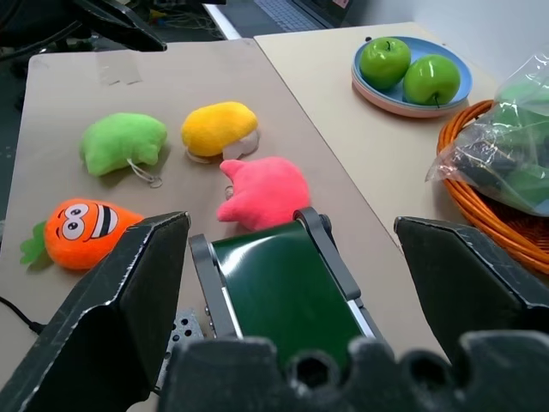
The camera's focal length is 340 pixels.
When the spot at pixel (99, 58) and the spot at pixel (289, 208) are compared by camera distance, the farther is the spot at pixel (99, 58).
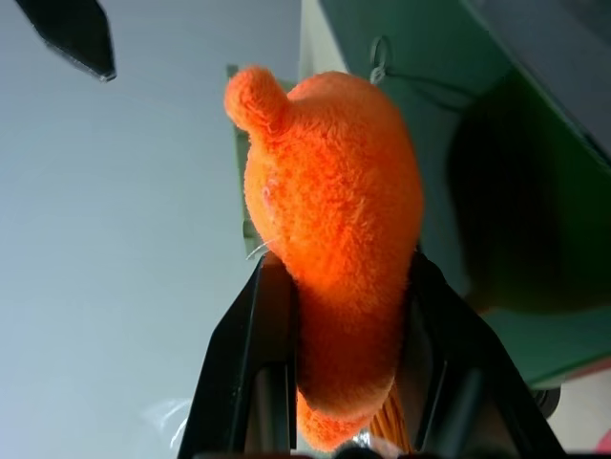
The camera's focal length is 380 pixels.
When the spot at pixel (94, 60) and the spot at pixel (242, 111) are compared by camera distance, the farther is the spot at pixel (94, 60).
